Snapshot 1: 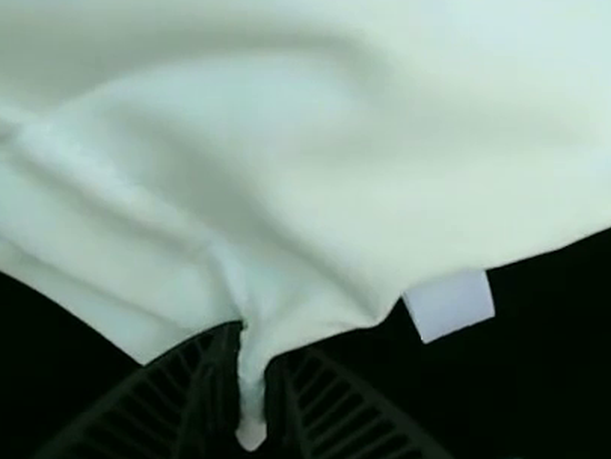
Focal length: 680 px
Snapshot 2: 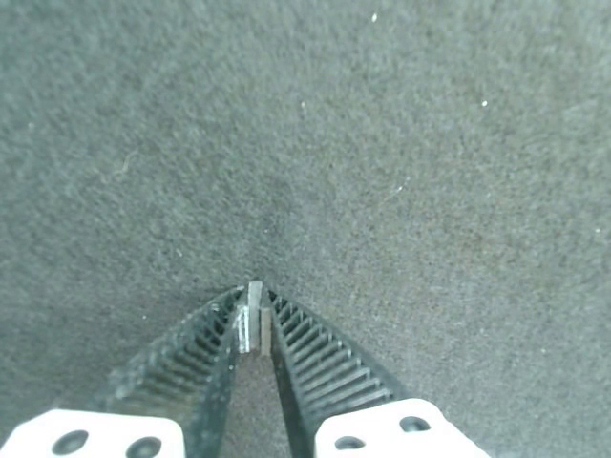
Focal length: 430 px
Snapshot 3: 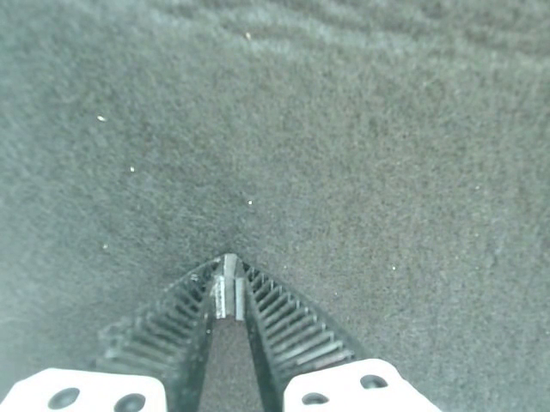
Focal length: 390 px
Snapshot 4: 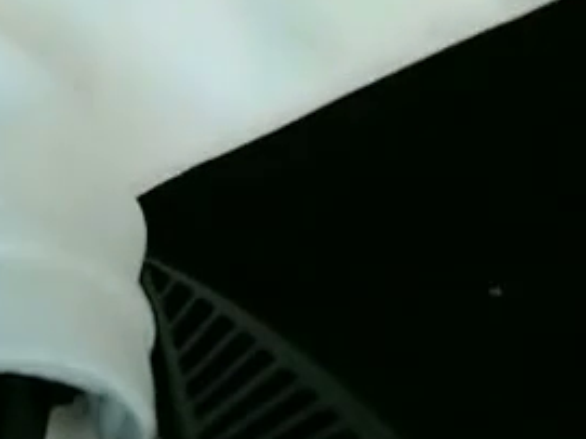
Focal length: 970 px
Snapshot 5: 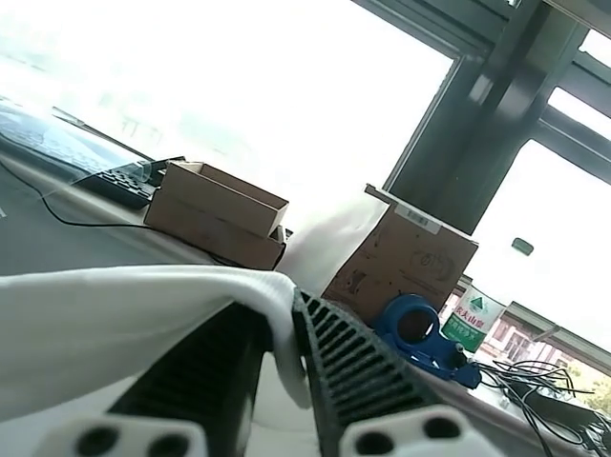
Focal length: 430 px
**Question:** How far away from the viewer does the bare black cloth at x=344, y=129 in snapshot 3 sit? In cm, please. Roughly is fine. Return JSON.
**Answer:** {"result_cm": 14}

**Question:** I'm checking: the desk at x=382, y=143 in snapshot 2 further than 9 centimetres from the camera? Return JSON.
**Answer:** {"result": true}

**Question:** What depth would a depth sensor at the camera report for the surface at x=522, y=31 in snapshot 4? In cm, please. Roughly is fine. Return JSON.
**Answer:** {"result_cm": 18}

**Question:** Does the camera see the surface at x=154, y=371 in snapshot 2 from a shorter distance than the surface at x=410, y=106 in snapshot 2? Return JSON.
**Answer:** {"result": true}

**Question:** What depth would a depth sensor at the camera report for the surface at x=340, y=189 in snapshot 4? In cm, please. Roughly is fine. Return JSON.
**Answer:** {"result_cm": 20}

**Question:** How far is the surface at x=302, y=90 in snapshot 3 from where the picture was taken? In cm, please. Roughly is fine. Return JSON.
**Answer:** {"result_cm": 14}

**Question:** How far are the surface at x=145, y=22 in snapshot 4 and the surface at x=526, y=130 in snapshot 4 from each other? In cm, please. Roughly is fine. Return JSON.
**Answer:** {"result_cm": 7}

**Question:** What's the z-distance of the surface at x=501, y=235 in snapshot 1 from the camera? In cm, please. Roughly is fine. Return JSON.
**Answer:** {"result_cm": 15}

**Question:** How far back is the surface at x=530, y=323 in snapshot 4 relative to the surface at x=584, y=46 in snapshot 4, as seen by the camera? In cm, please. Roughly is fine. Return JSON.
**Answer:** {"result_cm": 3}

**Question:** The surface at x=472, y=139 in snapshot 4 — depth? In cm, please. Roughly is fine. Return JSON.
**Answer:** {"result_cm": 19}

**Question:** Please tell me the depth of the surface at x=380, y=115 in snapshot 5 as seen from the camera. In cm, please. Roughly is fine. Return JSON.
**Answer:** {"result_cm": 77}

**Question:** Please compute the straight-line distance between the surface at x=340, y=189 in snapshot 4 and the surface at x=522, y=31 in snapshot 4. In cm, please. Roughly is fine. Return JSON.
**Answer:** {"result_cm": 5}

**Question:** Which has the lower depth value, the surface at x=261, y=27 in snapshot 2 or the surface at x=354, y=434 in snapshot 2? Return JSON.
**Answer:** {"result": "surface at x=354, y=434 in snapshot 2"}

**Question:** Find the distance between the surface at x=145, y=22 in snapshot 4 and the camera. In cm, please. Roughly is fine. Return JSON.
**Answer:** {"result_cm": 16}

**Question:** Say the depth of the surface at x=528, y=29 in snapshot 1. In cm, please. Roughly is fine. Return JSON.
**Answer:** {"result_cm": 13}

